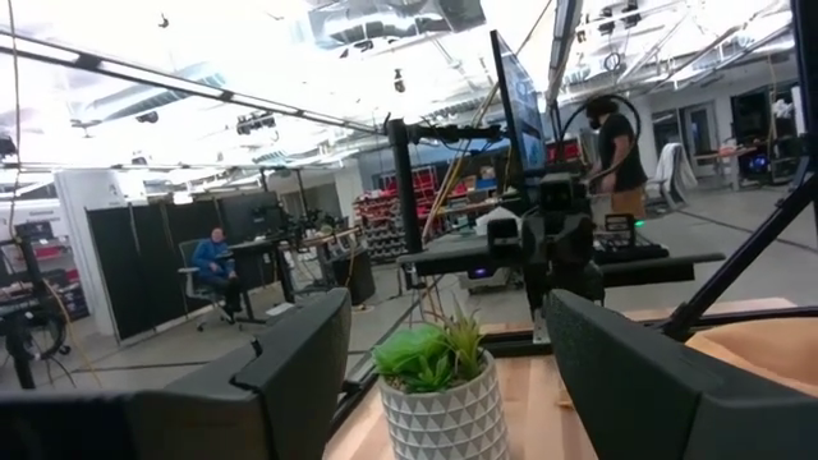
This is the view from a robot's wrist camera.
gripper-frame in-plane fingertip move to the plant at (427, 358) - 0.2 inches right; 9.3 inches down
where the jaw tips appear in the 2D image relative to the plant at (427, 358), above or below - above
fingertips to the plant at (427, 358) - 14.8 inches
